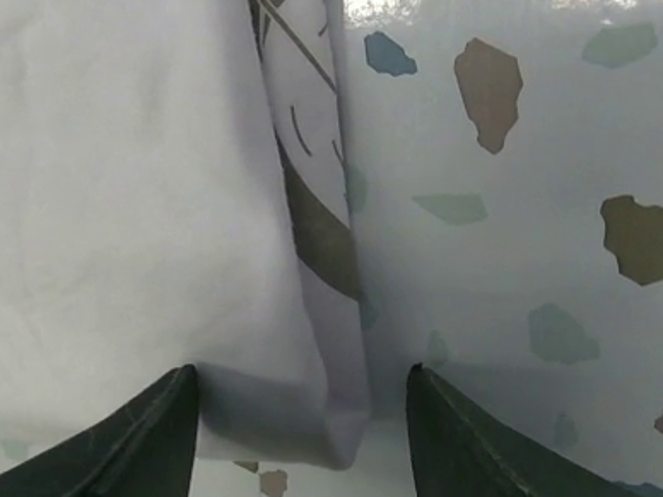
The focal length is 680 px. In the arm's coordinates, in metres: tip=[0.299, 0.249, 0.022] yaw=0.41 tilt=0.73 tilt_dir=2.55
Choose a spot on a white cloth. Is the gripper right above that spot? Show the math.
White cloth: at (17, 204)
Spot straight below the gripper: (301, 385)
Offset right in the image ≈ -0.064 m
Offset up in the image ≈ 0.039 m
Image right, in the arm's axes = (cos(yaw), sin(yaw)) = (cos(0.41), sin(0.41)) = (0.917, 0.399)
Image up, in the arm's axes = (-sin(yaw), cos(yaw)) = (-0.399, 0.917)
Move = offset right × image right + offset up × image up = -0.064 × (0.917, 0.399) + 0.039 × (-0.399, 0.917) = (-0.074, 0.010) m
Goal = tip + move = (0.299, 0.249) + (-0.074, 0.010) = (0.225, 0.259) m
Distance to move = √((-0.074)² + 0.010²) = 0.075 m
Lined up (within 0.02 m)? 0.075 ≥ 0.02, so no
